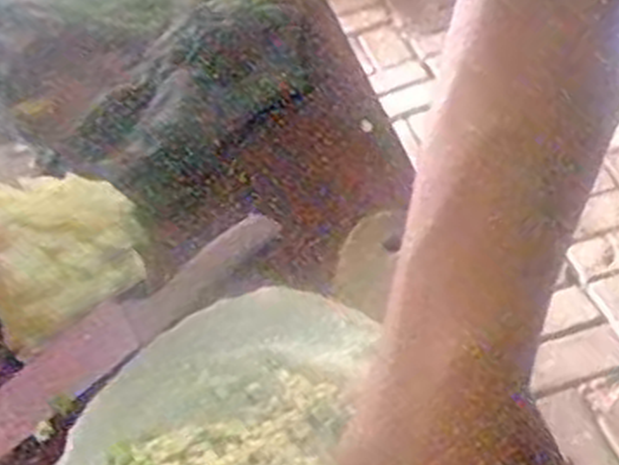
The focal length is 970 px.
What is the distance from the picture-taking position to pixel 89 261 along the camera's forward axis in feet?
1.692

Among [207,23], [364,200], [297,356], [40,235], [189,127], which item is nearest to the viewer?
[297,356]

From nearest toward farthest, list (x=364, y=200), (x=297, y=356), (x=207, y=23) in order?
(x=297, y=356) < (x=364, y=200) < (x=207, y=23)

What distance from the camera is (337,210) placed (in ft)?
1.838

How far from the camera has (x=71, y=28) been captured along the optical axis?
77.0cm

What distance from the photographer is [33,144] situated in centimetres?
63.0

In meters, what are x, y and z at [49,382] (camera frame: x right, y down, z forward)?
(-0.127, 0.074, 0.488)

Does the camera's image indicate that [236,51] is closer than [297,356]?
No

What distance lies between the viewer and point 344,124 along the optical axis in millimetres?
619

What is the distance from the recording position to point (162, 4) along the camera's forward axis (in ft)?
2.598

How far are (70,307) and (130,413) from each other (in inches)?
3.60

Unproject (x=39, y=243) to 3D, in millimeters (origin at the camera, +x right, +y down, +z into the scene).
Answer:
(-136, 6, 504)

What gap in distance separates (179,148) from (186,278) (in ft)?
0.339

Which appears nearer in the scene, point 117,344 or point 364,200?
point 117,344

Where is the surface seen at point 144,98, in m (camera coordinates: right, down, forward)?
(-0.104, -0.085, 0.624)

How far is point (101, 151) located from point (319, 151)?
13.3cm

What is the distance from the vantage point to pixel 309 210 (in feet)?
1.837

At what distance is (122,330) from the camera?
0.511 metres

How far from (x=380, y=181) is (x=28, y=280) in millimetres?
204

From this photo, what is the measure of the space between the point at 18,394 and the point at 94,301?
0.199 feet

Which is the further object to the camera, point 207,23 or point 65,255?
point 207,23

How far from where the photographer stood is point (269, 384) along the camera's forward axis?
439 millimetres

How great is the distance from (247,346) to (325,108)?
0.733ft
